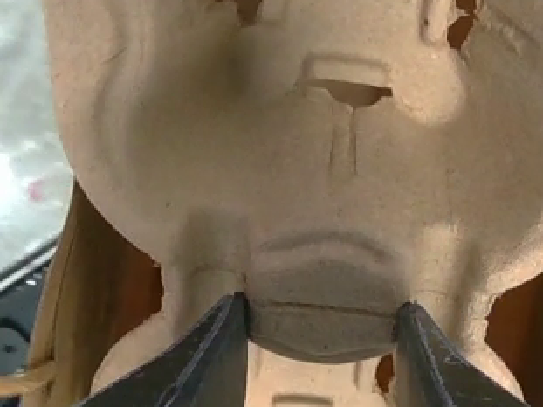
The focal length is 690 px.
**Question:** Need depth of pixel (472, 402) from the camera. Reply in plain English.
**Answer:** Its depth is about 3.3 inches.

**Question:** How far away does pixel (494, 103) sit from the point where this was shot? Reply in plain English.
**Answer:** Maybe 5.8 inches.

**Question:** What is the depth value of pixel (163, 234)? Reply in plain English.
**Answer:** 5.5 inches from the camera.

